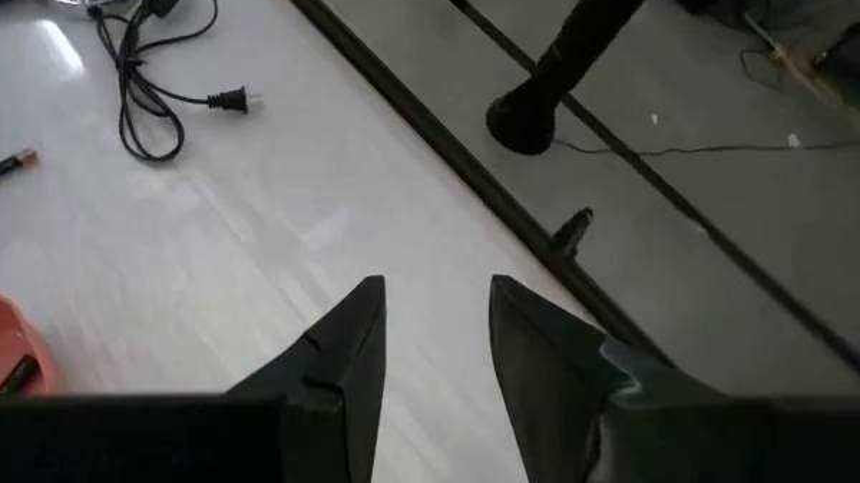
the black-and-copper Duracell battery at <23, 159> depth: 39.5 centimeters.
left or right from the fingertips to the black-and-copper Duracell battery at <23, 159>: Left.
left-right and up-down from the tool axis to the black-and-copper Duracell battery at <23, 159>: 33.1 centimeters left, 3.1 centimeters down.
